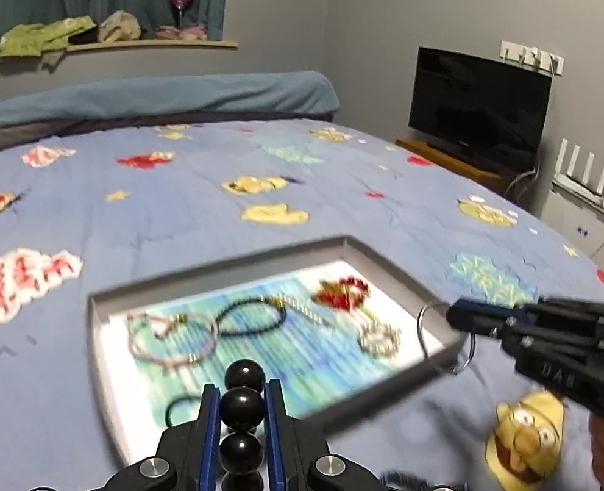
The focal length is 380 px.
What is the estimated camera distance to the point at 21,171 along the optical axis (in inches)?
26.12

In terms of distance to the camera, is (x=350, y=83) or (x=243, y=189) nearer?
(x=243, y=189)

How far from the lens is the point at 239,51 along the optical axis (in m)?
2.261

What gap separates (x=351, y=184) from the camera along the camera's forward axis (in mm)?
734

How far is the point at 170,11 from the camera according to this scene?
2367mm

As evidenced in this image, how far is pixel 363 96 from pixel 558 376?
2374 millimetres

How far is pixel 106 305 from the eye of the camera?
1.011 ft

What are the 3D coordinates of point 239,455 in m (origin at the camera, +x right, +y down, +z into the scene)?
(-0.017, 0.061, 0.096)

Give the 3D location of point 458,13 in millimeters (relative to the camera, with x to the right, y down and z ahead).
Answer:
(856, -1230, 1574)

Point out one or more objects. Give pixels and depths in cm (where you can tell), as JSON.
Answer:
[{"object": "black bead bracelet", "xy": [242, 410]}, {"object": "TV", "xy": [479, 108], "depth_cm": 147.8}]

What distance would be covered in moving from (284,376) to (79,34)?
7.581ft

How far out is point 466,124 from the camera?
155.6 centimetres

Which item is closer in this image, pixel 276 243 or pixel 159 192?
pixel 276 243

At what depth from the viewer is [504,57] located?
1.444 m

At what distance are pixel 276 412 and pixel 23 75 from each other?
2383 millimetres

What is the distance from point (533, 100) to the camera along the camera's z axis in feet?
4.050

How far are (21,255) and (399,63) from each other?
2140 mm

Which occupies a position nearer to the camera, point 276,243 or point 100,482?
point 100,482
